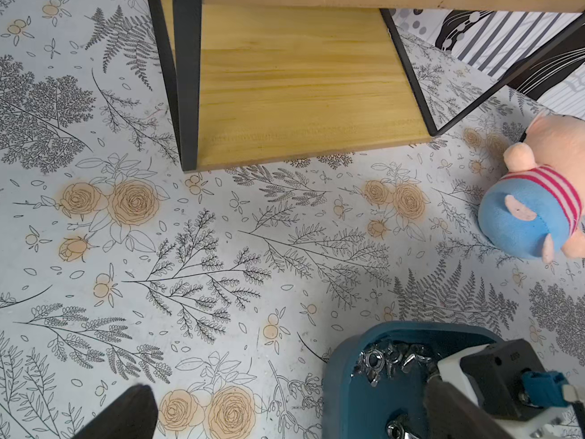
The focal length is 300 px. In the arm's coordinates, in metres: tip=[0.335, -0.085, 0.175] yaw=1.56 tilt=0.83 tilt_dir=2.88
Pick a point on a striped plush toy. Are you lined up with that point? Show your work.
Striped plush toy: pixel (566, 179)
Where the gripper would land if lowered vertically: (228, 357)
Gap right in the image ≈ 0.338 m
Gap up in the image ≈ 0.161 m
Image right, in the arm's axes = (cos(yaw), sin(yaw)) = (cos(1.56), sin(1.56)) = (0.011, 1.000)
Image up, in the arm's axes = (-sin(yaw), cos(yaw)) = (-1.000, 0.011)
Move = gap right × image right + gap up × image up = 0.338 × (0.011, 1.000) + 0.161 × (-1.000, 0.011) = (-0.157, 0.340) m
New position = tip + move = (0.335, -0.085) + (-0.157, 0.340) = (0.178, 0.255) m
Length of the move = √((-0.157)² + 0.340²) = 0.374 m
Lined up (within 0.02 m)? 0.374 ≥ 0.02, so no
